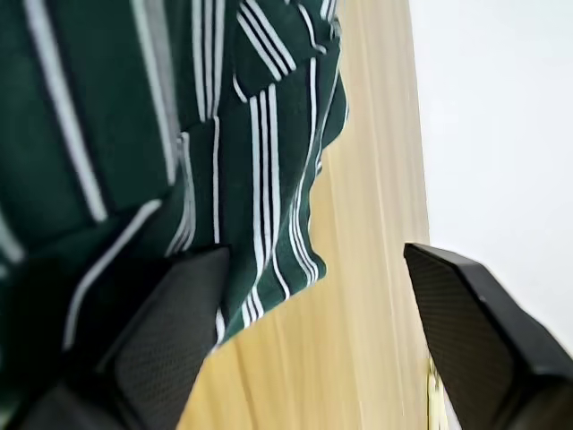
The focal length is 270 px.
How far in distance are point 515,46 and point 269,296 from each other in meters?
0.574

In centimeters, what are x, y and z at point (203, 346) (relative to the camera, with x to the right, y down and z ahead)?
(-2.7, 3.5, 8.2)

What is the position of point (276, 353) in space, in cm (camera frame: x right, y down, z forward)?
(-0.9, 7.3, 16.2)

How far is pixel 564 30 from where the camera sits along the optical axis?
0.391 meters

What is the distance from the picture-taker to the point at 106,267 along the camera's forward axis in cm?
6.9

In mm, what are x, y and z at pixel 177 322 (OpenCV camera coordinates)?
(-28, 23, 67)

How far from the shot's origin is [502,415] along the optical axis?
5.2 centimetres

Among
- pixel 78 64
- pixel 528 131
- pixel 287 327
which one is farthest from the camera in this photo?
pixel 528 131

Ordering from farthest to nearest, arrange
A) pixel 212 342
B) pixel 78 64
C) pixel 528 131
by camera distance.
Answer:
pixel 528 131 > pixel 212 342 > pixel 78 64

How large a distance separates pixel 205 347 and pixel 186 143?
65 millimetres

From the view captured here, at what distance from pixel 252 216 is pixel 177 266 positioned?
0.147 feet

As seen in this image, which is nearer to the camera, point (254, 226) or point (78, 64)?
point (78, 64)

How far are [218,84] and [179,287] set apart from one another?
0.071 meters

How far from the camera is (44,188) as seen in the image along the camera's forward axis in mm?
62

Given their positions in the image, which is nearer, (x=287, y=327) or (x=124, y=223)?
(x=124, y=223)

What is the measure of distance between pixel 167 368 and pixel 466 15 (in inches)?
25.08

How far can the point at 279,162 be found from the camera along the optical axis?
0.377 ft

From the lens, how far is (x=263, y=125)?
11.0 centimetres

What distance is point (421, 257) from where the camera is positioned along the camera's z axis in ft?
0.279

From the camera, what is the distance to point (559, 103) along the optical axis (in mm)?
416

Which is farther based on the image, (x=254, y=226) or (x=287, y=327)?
(x=287, y=327)

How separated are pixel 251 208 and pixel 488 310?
3.19 inches

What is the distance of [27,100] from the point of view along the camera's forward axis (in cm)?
5.7
